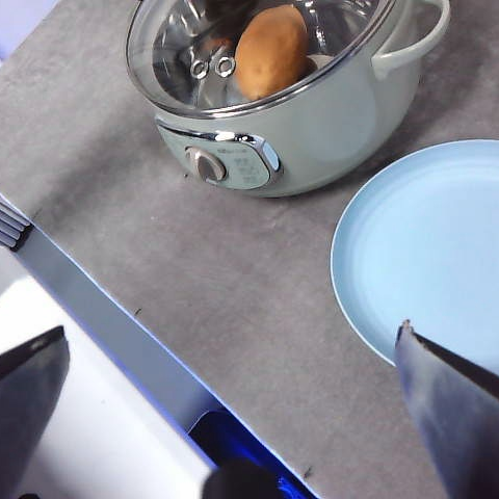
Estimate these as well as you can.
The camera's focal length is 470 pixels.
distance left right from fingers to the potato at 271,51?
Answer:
right: 3.3 centimeters
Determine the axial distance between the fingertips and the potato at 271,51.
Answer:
32.3 centimeters
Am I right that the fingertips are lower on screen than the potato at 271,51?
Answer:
yes
